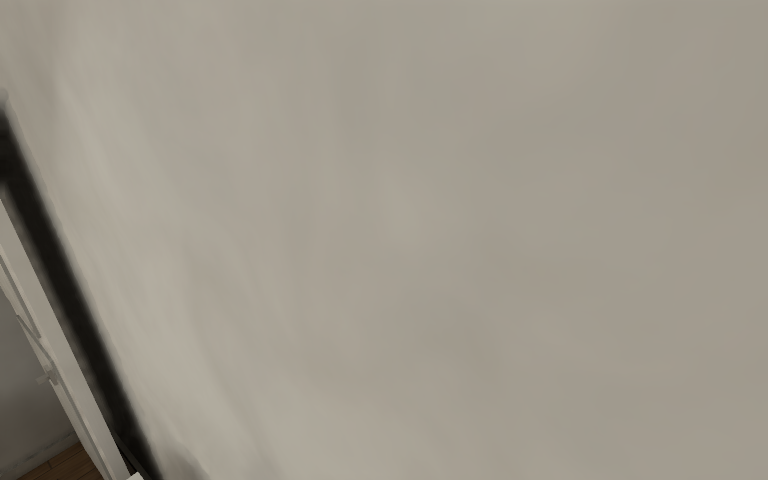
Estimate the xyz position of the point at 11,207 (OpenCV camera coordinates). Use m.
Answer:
(-1.938, -0.169, 2.080)

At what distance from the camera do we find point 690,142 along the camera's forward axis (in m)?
0.237

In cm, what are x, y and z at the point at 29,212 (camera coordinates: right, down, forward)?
(-158.2, -12.3, 178.4)

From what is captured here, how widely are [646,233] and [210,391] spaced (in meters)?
1.043

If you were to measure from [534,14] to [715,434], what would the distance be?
0.320 m

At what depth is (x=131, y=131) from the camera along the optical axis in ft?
2.464

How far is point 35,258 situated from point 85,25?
2070 mm

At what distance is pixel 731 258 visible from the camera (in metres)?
0.244

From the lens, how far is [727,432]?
0.280 meters

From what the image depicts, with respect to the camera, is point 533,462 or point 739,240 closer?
point 739,240

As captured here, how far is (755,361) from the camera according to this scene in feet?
0.835

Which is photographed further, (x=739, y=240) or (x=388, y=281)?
(x=388, y=281)

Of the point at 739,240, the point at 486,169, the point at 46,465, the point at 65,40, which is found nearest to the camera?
the point at 739,240

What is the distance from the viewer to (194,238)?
0.741 metres

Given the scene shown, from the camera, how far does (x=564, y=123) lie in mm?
276

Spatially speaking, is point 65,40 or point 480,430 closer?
point 480,430

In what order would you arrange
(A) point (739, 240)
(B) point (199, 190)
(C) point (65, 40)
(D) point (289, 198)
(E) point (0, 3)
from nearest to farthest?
(A) point (739, 240)
(D) point (289, 198)
(B) point (199, 190)
(C) point (65, 40)
(E) point (0, 3)

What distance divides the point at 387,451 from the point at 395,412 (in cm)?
9.1

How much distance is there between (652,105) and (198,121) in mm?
560

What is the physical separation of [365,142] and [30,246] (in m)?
2.569

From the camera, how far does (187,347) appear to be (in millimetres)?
1006

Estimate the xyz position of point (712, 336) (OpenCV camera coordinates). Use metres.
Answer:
(0.218, 0.064, 0.265)

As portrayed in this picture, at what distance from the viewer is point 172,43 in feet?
1.819
